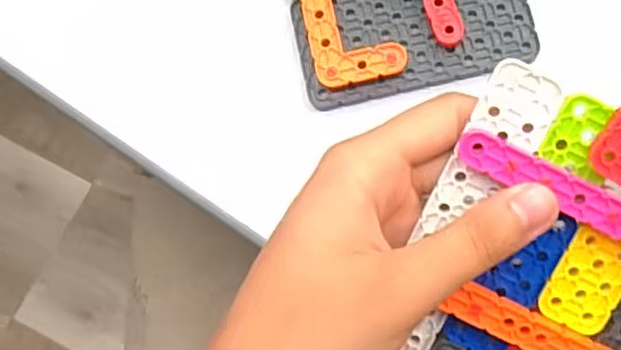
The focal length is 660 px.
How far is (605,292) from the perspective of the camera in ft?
0.723

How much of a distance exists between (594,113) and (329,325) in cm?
10.9

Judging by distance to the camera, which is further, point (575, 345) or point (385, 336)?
point (575, 345)

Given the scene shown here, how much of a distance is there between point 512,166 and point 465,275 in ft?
0.133

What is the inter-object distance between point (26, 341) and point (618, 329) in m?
0.871

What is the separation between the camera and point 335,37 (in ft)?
0.901

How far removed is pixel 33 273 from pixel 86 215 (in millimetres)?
98

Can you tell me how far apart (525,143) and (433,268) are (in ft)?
0.181

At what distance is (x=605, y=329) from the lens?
0.734 ft

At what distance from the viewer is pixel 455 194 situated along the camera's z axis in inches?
8.82

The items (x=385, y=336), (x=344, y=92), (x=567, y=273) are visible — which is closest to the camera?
(x=385, y=336)

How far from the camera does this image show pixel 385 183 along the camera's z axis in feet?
0.691

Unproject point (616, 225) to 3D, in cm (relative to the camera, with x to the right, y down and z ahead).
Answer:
(10.1, 1.7, 20.8)

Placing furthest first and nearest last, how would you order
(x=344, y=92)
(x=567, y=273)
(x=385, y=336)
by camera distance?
(x=344, y=92), (x=567, y=273), (x=385, y=336)

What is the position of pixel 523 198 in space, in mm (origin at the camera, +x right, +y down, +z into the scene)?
(68, 8, 204)

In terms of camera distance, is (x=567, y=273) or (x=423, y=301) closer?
(x=423, y=301)

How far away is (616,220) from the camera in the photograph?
8.15 inches

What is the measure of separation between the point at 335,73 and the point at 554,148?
99 mm

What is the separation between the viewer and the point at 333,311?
0.634 feet

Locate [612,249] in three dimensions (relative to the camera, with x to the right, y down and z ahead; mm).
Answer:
(104, 26, 216)

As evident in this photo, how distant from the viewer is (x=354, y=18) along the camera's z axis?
28.0cm

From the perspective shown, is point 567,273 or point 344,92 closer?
point 567,273

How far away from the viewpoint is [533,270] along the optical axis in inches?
8.82
